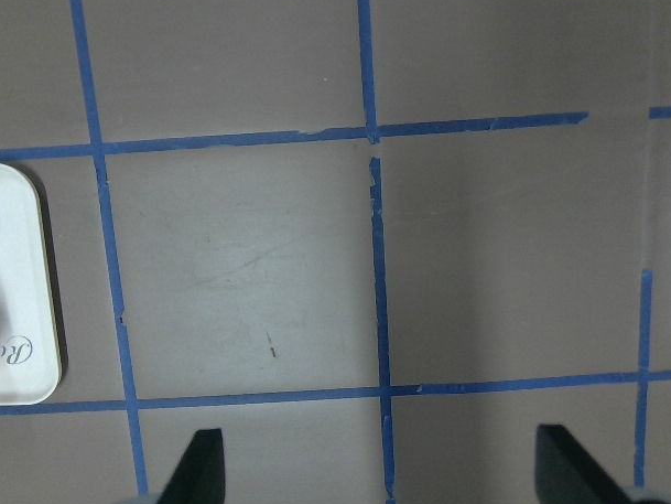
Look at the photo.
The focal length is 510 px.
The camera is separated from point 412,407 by 48 cm.
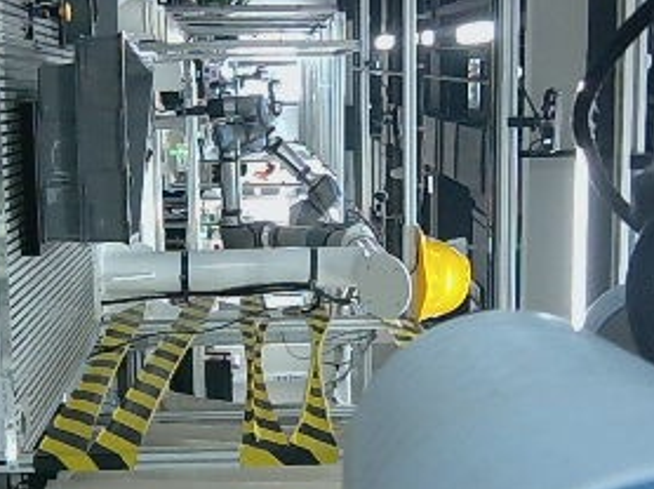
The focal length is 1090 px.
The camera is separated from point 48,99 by 209 cm.
